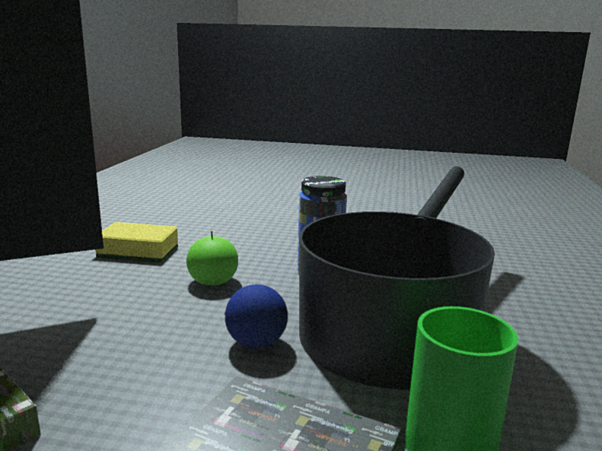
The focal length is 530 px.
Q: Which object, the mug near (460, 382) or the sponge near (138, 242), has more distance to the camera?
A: sponge
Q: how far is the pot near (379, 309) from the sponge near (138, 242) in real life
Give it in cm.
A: 42.2
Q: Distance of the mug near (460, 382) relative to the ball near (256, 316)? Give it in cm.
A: 22.2
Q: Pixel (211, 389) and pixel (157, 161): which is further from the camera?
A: pixel (157, 161)
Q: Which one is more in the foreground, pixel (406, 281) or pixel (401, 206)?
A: pixel (406, 281)
